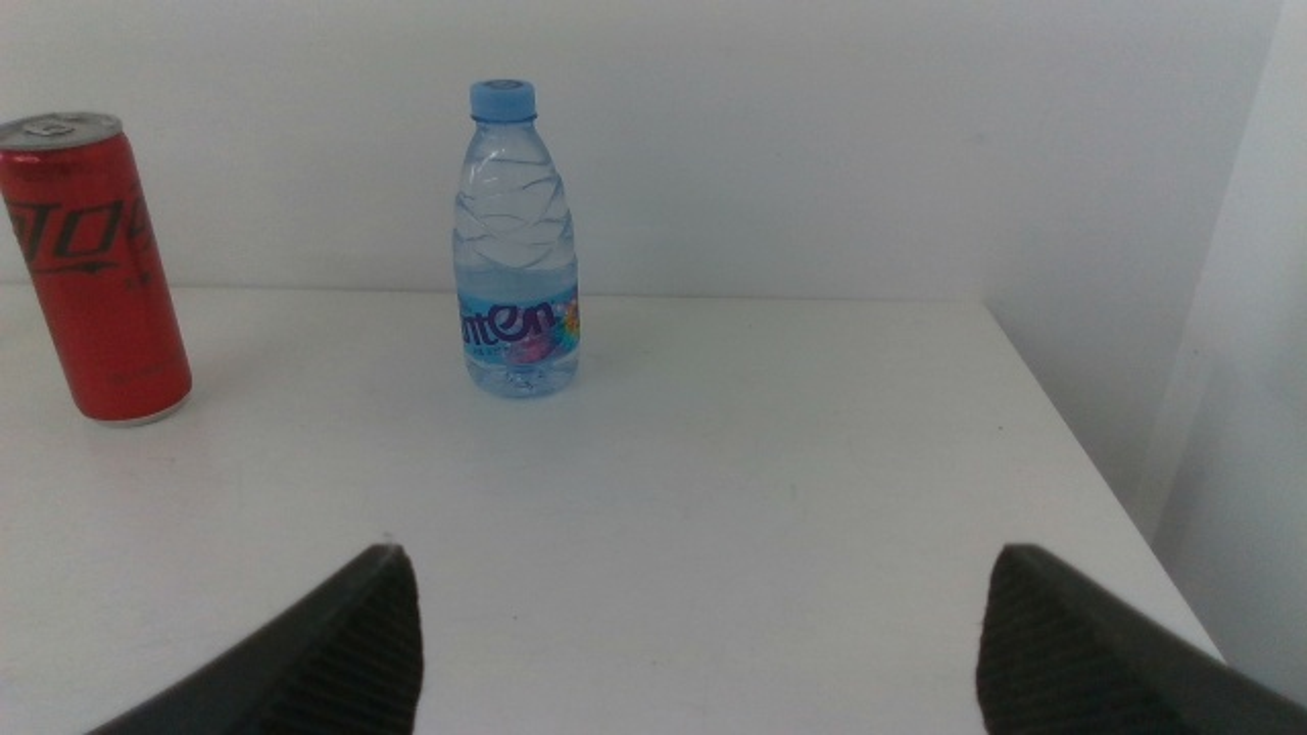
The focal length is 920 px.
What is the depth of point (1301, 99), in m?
0.540
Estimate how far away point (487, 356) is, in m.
0.509
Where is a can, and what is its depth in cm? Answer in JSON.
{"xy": [94, 264], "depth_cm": 44.5}
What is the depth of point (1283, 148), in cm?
55.8
